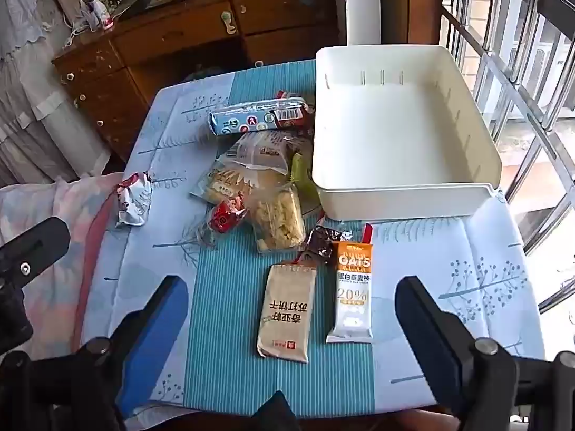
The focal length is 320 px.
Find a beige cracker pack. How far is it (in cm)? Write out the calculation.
Position in the image: (288, 312)
Endpoints: (261, 310), (312, 314)
Apparent size = sqrt((312 - 261)^2 + (314 - 310)^2) = 51 px
Real size: about 6.0 cm
Distance from the camera = focal length * real size / apparent size = 320 * 6.0 / 51 = 37.6 cm
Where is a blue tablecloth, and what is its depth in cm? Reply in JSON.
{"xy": [238, 331], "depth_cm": 36.7}
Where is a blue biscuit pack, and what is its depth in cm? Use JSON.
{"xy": [256, 117], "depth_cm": 47.9}
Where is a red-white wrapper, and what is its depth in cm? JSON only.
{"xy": [135, 199], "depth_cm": 45.8}
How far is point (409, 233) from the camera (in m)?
0.40
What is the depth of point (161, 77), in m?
1.35
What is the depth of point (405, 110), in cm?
53.1
